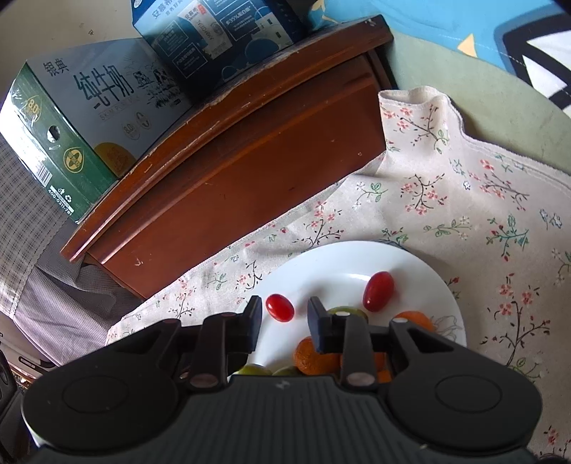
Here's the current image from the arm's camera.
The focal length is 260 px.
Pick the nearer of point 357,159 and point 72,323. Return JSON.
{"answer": "point 357,159"}
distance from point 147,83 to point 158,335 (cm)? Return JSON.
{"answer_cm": 42.7}
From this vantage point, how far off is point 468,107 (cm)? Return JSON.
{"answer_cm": 14.6}
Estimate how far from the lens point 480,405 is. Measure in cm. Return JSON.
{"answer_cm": 3.8}
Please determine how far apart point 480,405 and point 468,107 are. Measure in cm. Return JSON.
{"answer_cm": 20.0}
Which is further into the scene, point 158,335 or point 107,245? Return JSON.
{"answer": "point 107,245"}
